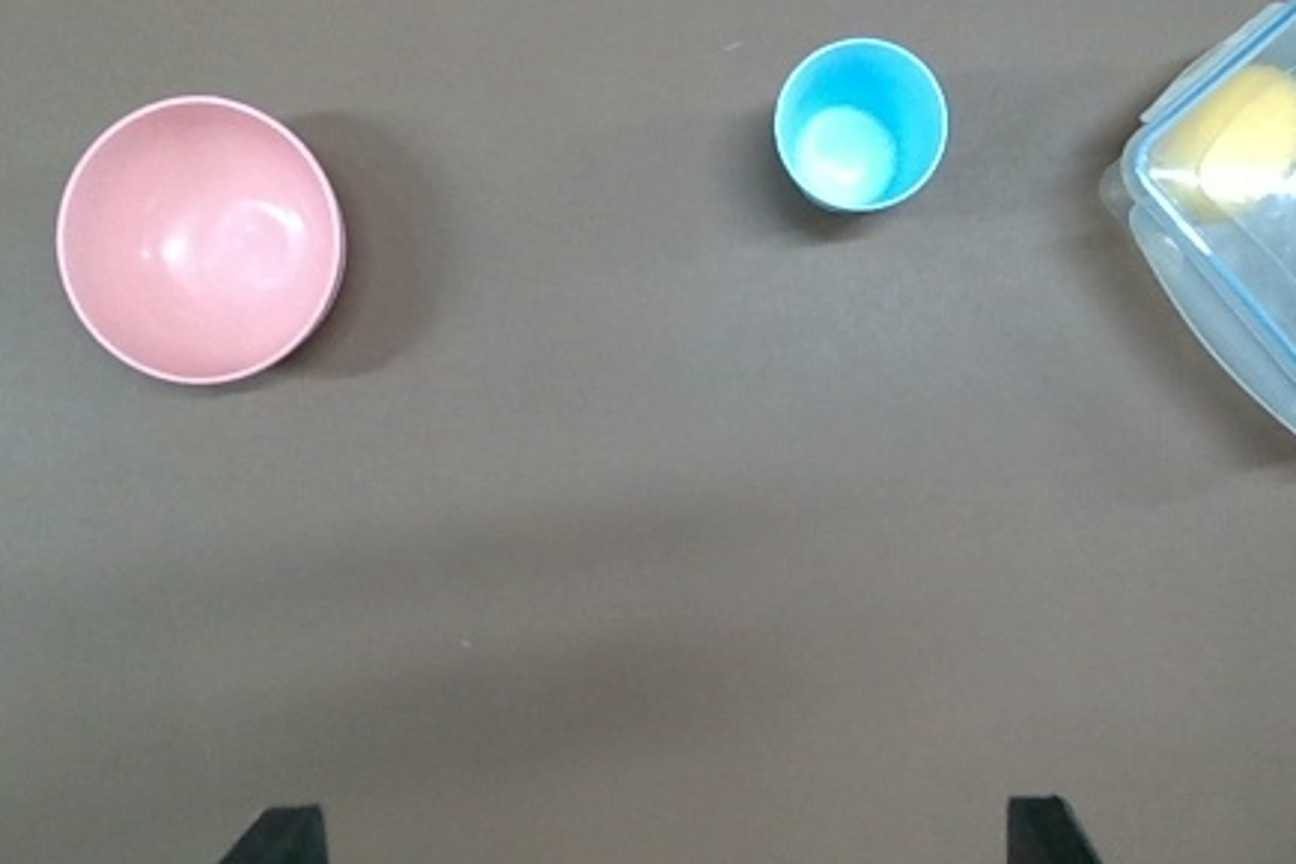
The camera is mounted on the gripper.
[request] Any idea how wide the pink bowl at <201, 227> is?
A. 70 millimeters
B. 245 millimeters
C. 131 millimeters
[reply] C
